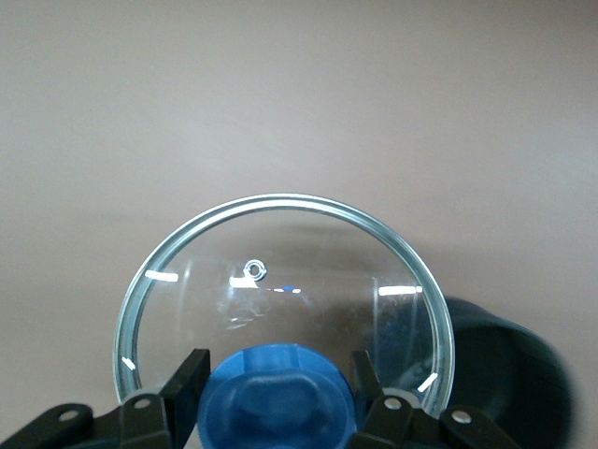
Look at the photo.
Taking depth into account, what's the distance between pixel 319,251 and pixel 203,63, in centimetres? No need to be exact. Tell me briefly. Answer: Roughly 21 centimetres in a straight line.
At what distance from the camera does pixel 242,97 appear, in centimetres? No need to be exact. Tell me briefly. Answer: It's roughly 35 centimetres from the lens.
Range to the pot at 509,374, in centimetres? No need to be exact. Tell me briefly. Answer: Approximately 32 centimetres.
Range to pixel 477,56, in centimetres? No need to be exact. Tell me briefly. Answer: That's 34 centimetres.
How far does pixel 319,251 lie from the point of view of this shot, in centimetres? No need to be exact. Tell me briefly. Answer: It's roughly 32 centimetres from the lens.
